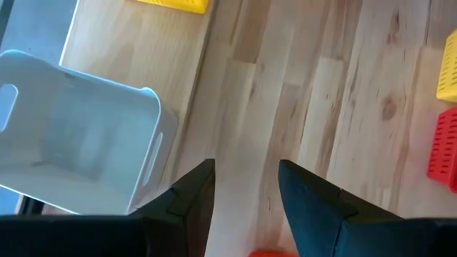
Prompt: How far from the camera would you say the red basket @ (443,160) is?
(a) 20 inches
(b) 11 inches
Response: (b) 11 inches

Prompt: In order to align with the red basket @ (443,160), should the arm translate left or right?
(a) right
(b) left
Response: (a) right

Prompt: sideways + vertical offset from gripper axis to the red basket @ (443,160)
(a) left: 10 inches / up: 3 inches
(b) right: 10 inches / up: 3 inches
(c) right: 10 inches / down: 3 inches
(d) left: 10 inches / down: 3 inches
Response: (c) right: 10 inches / down: 3 inches

